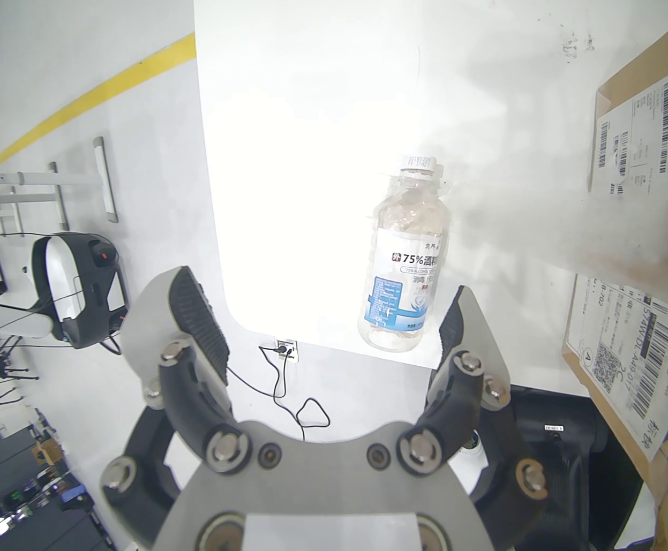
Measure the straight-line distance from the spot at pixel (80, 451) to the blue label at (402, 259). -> 467 cm
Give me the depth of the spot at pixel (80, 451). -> 281 cm
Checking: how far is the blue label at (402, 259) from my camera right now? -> 22 cm
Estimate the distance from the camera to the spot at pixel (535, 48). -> 19 cm
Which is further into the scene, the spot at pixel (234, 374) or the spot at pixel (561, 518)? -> the spot at pixel (234, 374)
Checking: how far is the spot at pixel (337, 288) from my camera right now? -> 32 cm
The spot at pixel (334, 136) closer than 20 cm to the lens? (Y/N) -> N
